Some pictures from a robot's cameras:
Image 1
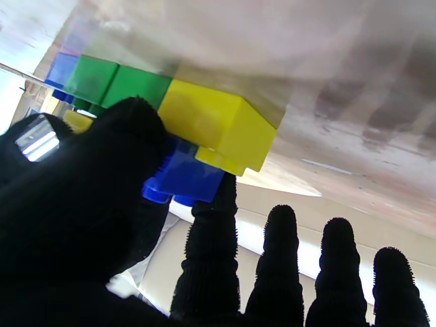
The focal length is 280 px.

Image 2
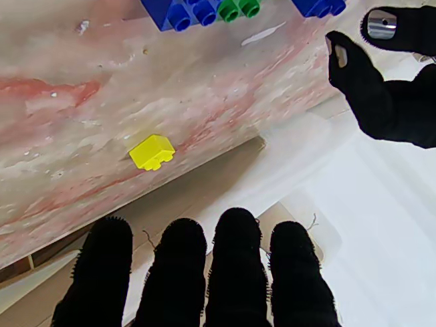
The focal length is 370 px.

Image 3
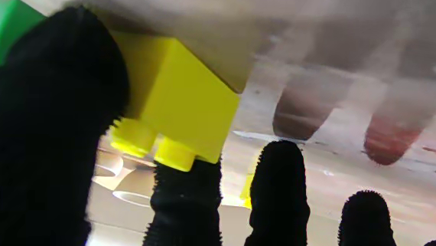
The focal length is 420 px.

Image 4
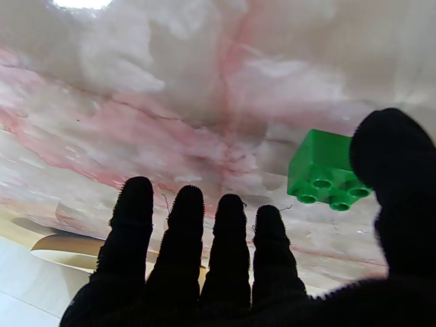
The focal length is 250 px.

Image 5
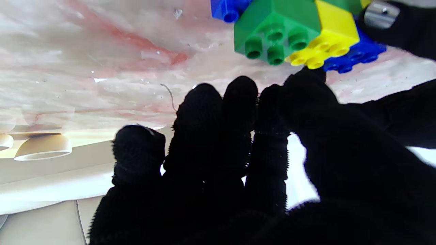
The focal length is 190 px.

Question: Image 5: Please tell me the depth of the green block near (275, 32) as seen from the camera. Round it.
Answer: approx. 0.09 meters

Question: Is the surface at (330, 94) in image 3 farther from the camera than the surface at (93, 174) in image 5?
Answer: no

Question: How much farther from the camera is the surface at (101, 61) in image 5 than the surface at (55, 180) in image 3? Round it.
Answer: 0.11 meters

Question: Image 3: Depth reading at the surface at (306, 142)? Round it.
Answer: approx. 0.15 meters

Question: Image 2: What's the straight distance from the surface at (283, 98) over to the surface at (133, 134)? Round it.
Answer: approx. 0.25 meters

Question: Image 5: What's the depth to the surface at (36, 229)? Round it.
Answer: approx. 0.41 meters

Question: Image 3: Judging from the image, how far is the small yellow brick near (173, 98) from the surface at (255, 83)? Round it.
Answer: approx. 0.02 meters

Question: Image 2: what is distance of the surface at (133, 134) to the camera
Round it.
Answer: approx. 0.32 meters

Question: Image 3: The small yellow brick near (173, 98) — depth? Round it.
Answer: approx. 0.10 meters

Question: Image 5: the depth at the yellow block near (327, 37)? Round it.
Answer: approx. 0.10 meters

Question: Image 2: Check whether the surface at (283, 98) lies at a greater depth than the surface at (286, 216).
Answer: no

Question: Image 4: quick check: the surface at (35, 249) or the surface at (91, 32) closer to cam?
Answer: the surface at (91, 32)

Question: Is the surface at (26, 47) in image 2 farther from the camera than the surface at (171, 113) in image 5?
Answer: no

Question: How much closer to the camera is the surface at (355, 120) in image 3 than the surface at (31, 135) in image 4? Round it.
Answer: 0.08 meters

